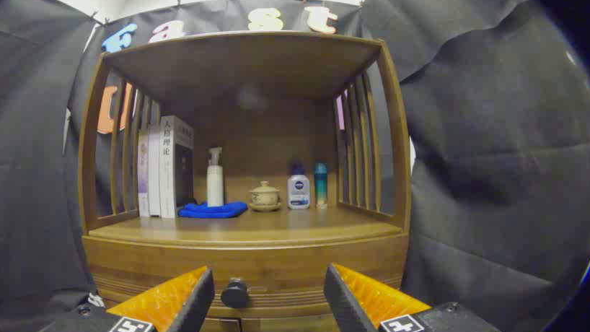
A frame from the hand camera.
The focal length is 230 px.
**What's the range from the camera to the wooden cabinet at pixel (249, 261) in cm? Round it.**
29 cm

**the depth at the white pump bottle at pixel (216, 177) in cm? Round it.**
59 cm

**Could you check which is nearer to the camera, the small lidded pot at pixel (263, 195) or the blue cloth at pixel (213, 209)?**
the blue cloth

**Find out if the surface at (231, 311) is farther than 20 cm from the camera
Write 1 for yes and 0 for no.**
1

**Depth estimate for the surface at (429, 301), please. (in cm) Round it.**
65 cm

**In three-dimensional space, how far apart are the wooden cabinet at pixel (249, 261) and the blue cloth at pixel (213, 209) in cm? Round it.**
23 cm

**Please tell me the depth of the surface at (257, 148) as seen from the camera. (in cm) Round it.**
66 cm

**What's the distance to the surface at (115, 53) from the camera position in cm? Round it.**
29 cm

